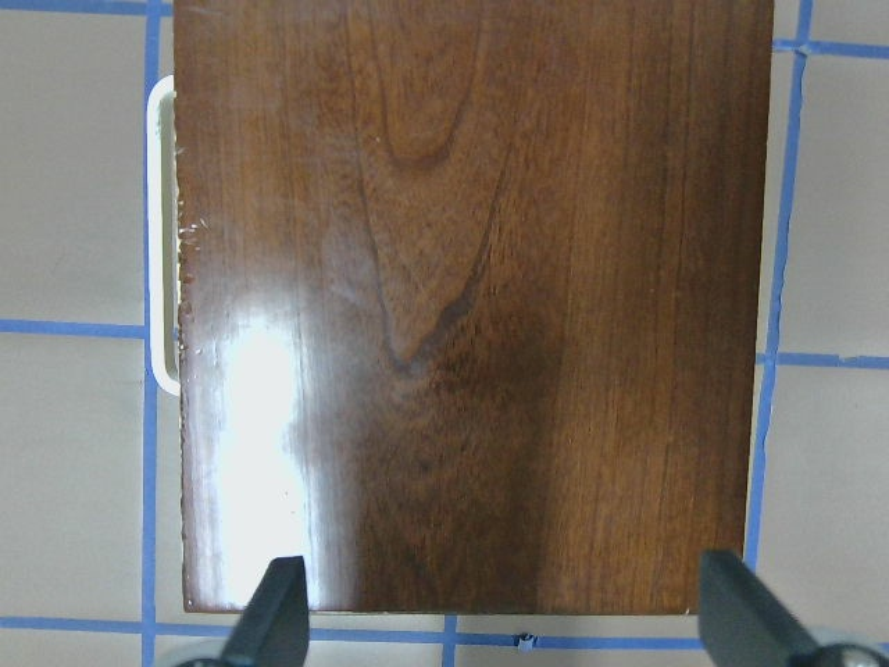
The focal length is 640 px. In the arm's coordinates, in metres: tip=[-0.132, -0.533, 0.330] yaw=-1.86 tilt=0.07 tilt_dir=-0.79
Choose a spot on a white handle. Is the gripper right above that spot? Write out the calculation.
White handle: at (159, 114)
Where the gripper would land: (468, 445)
Gap right in the picture ≈ -0.170 m
Gap up in the picture ≈ 0.177 m
Picture right, in the arm's axes = (cos(yaw), sin(yaw)) = (cos(-1.86), sin(-1.86)) = (-0.285, -0.958)
Picture up, in the arm's axes = (-sin(yaw), cos(yaw)) = (0.958, -0.285)
Move = gap right * picture right + gap up * picture up = -0.170 * (-0.285, -0.958) + 0.177 * (0.958, -0.285) = (0.218, 0.112) m
Goal = tip + move = (-0.132, -0.533) + (0.218, 0.112) = (0.086, -0.421) m
Length of the move = sqrt(0.218^2 + 0.112^2) = 0.245 m
Lined up (within 0.02 m)? 0.245 >= 0.02, so no
